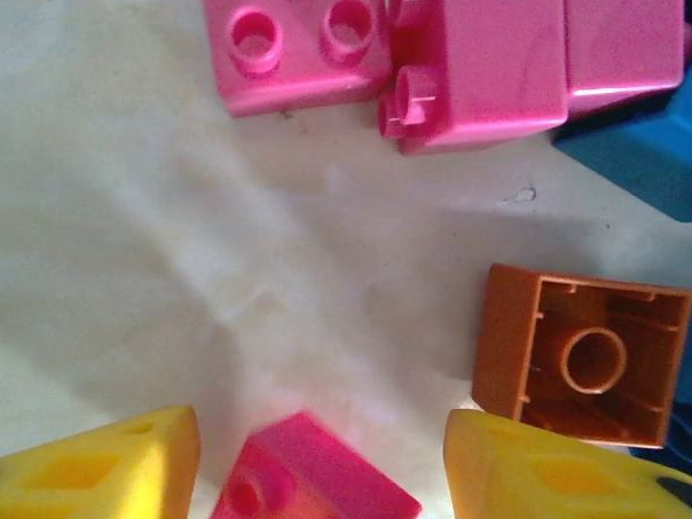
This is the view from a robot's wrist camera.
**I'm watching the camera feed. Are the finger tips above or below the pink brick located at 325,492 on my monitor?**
above

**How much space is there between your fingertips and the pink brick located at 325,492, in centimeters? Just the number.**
1.2

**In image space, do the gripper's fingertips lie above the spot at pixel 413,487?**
yes

